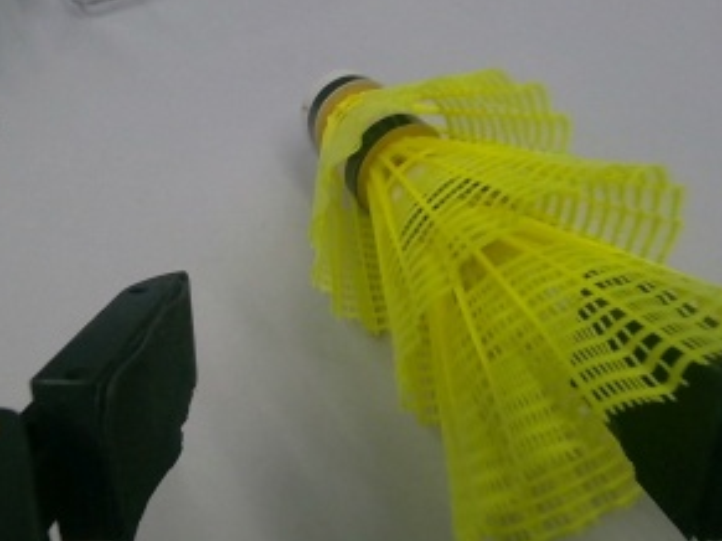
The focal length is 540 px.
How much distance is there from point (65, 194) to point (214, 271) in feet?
0.193

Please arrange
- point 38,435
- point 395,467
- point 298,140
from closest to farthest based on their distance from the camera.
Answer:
1. point 38,435
2. point 395,467
3. point 298,140

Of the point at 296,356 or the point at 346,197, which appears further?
the point at 296,356

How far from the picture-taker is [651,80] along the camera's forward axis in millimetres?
201

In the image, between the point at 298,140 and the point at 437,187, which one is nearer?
the point at 437,187

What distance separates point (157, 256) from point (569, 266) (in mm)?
113

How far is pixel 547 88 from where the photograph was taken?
0.643 feet

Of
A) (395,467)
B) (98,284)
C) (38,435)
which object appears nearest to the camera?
(38,435)

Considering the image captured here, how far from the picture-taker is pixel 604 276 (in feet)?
0.257

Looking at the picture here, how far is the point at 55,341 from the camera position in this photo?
13.5cm

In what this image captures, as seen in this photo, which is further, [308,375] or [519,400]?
[308,375]

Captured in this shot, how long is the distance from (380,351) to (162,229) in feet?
0.244

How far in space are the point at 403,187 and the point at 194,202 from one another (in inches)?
3.65

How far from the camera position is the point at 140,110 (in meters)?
0.188

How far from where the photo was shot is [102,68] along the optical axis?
0.202 m

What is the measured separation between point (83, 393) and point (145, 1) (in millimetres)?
224

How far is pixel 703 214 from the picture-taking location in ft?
0.538

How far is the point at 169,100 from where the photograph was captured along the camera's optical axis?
191 mm

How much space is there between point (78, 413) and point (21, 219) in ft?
0.410

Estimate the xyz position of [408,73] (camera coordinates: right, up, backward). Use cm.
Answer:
(1.7, 7.4, -20.2)

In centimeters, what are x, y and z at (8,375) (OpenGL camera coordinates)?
(-8.7, -2.6, -12.9)

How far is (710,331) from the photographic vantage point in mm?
70

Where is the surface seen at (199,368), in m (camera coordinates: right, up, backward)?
(-0.040, -0.024, -0.132)
